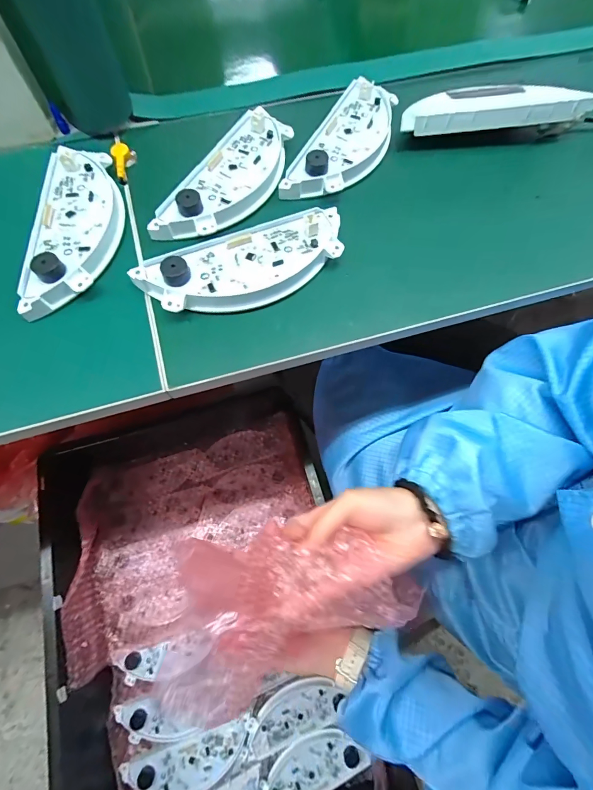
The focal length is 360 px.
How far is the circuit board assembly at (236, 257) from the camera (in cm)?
29.3
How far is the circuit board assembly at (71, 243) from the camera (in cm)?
30.5
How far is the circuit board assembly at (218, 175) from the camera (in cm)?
32.8
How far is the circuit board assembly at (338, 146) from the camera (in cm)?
34.6
